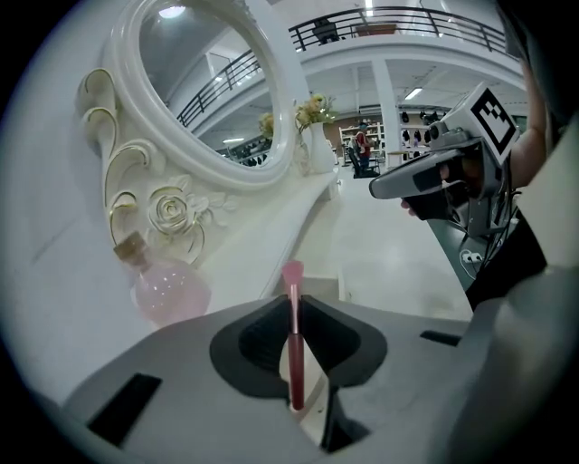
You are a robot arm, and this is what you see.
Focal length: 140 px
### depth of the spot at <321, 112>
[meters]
0.406 m

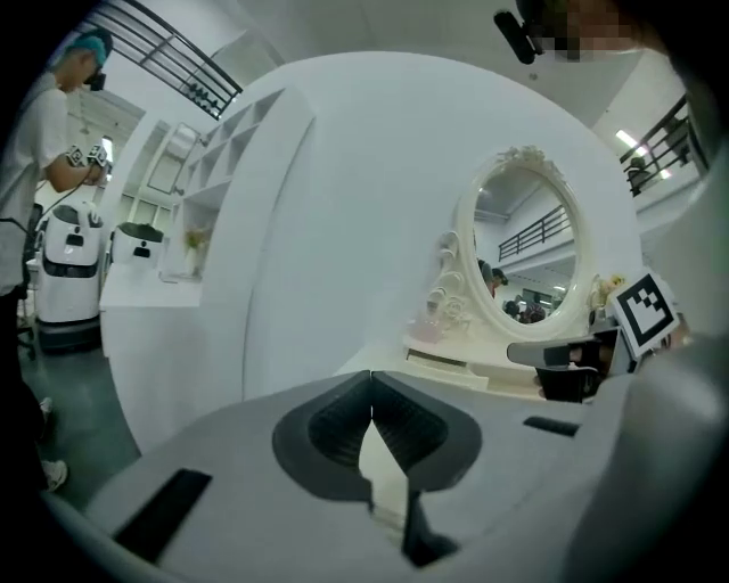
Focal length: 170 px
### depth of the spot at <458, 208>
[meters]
0.476 m

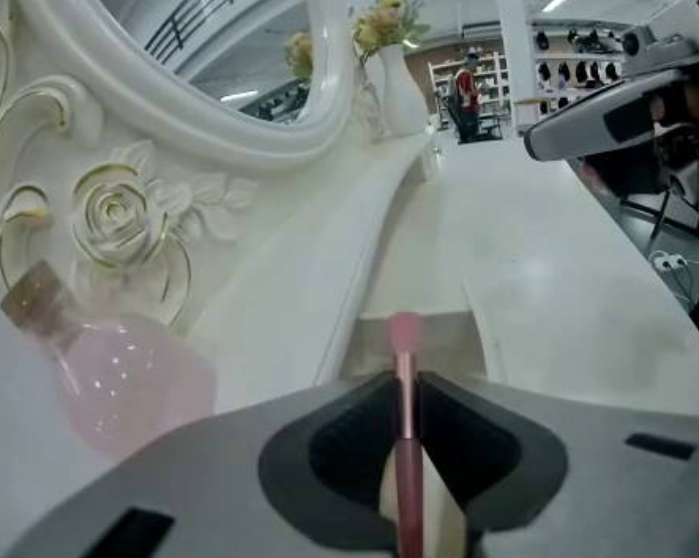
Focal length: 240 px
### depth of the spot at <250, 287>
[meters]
0.193 m

